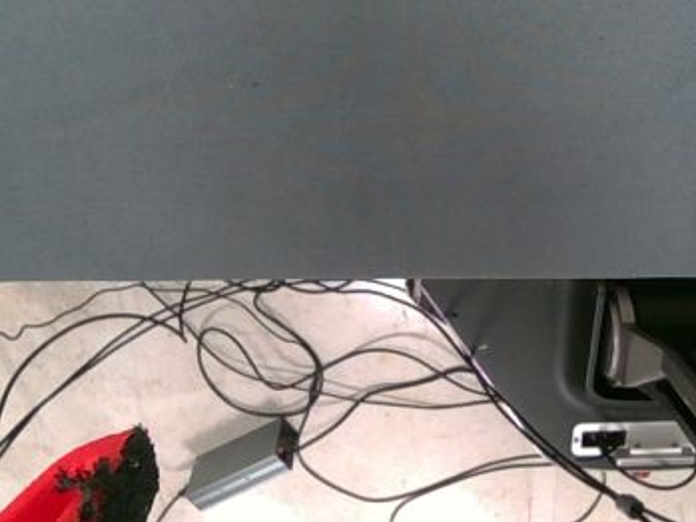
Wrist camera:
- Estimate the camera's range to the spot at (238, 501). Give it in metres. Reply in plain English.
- Approximately 1.614m.
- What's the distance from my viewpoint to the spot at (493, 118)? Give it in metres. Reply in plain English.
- Maybe 0.224m.
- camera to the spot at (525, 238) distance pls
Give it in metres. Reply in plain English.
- Depth: 0.242m.
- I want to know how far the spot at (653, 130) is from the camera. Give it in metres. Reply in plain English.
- Maybe 0.222m.
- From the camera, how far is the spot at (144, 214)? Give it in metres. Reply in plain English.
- Roughly 0.248m from the viewpoint.
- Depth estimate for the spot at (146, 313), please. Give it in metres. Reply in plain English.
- Roughly 1.390m.
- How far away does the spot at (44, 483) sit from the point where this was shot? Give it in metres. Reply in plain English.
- It's about 0.085m away.
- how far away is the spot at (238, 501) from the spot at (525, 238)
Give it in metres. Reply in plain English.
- Roughly 1.488m in a straight line.
